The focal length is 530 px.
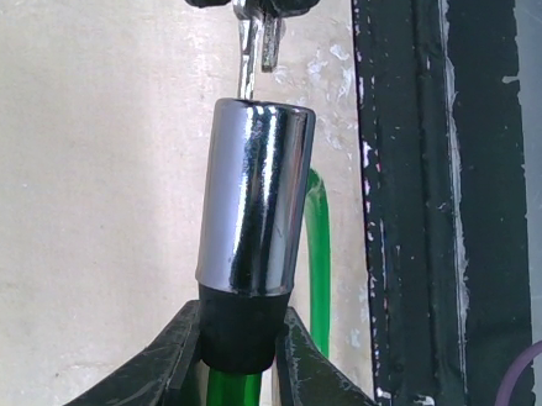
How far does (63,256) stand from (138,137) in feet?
0.33

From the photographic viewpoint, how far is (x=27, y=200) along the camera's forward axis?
1.234 ft

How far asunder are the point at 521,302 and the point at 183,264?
0.776 ft

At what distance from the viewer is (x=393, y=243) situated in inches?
14.54

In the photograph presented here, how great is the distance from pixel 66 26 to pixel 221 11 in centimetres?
11.2

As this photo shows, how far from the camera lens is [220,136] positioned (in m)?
0.11

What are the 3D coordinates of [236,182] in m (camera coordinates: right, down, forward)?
(-0.007, -0.004, 0.107)

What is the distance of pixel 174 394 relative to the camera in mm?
82

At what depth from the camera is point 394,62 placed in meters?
0.38

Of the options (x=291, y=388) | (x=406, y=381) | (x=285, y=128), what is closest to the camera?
(x=291, y=388)

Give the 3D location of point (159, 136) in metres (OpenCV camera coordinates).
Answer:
(-0.079, -0.047, 0.378)

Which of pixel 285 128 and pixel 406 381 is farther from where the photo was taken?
pixel 406 381

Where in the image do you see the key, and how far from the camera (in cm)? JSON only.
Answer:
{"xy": [248, 51], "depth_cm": 11.1}

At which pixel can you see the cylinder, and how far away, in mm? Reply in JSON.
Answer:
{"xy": [253, 198], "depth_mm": 106}

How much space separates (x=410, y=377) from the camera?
0.36 meters

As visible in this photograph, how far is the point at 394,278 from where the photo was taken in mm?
368

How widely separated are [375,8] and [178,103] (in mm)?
155

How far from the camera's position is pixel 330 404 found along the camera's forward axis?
0.258 ft

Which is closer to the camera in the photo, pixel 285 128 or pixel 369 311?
pixel 285 128
